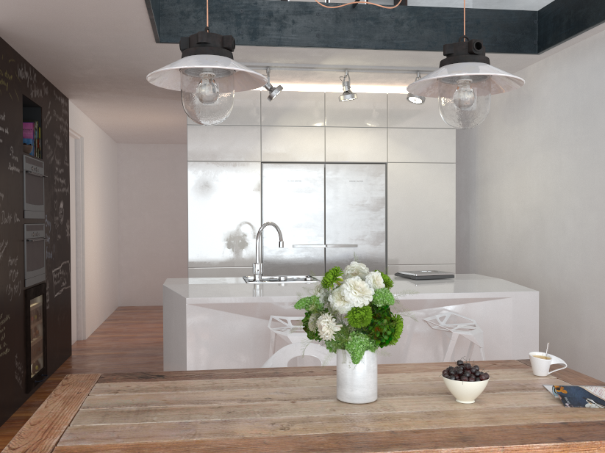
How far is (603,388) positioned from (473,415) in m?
0.50

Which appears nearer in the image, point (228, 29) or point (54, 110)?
point (228, 29)

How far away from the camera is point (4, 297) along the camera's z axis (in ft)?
13.8

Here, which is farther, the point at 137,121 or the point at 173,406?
the point at 137,121

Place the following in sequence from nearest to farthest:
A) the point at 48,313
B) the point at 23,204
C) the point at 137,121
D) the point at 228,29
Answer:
the point at 228,29 → the point at 23,204 → the point at 48,313 → the point at 137,121

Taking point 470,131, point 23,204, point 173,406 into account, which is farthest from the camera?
point 470,131

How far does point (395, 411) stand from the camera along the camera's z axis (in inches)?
77.0

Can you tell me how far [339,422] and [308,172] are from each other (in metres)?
4.03

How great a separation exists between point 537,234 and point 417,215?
1.16 metres

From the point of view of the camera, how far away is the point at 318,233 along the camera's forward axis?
576 cm

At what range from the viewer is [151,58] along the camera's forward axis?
4778 mm

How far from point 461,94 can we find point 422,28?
2.73 metres

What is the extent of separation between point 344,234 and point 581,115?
2183 millimetres

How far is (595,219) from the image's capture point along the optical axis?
14.0 ft

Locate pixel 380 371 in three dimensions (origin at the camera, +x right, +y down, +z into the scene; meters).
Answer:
(0.30, 0.55, 2.47)

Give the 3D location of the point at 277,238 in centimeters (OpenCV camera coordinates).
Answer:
(-22, 11, 570)

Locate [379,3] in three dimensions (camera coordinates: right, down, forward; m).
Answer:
(0.53, -1.54, 4.53)

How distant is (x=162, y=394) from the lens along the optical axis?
214 centimetres

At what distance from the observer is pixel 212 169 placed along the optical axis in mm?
5597

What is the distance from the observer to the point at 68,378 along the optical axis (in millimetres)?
2359

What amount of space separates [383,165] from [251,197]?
122 centimetres

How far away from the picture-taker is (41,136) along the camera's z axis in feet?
17.2
